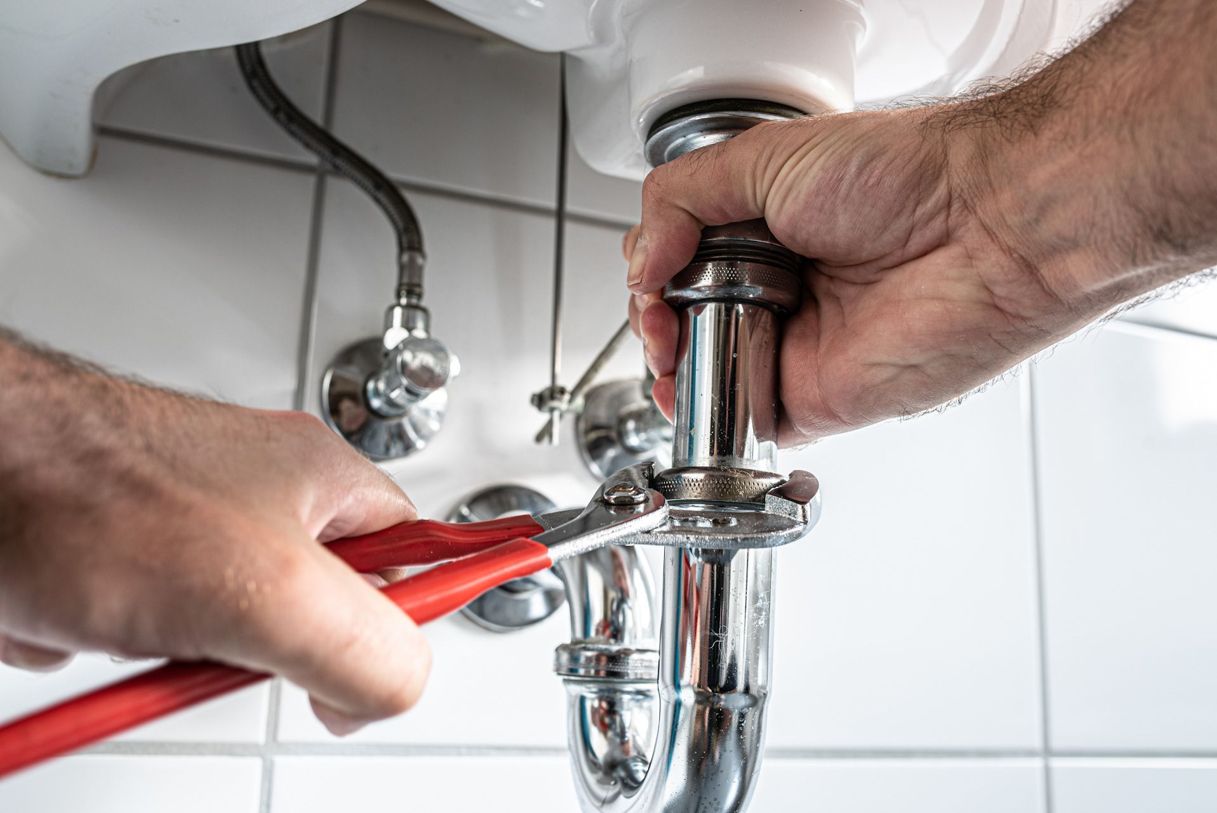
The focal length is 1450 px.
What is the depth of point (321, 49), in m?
0.625
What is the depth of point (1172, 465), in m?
0.787
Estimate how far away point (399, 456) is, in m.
0.606
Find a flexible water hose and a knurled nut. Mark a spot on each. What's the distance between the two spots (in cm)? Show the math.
Flexible water hose: pixel (341, 167), depth ~ 58.8 cm
Knurled nut: pixel (735, 285), depth ~ 48.6 cm
Difference across the image ~ 16.1 cm
Depth difference = 58.8 - 48.6 = 10.2 cm
Straight-line distance = sqrt(difference across the image**2 + depth difference**2) = sqrt(16.1**2 + 10.2**2) = 19.1 cm
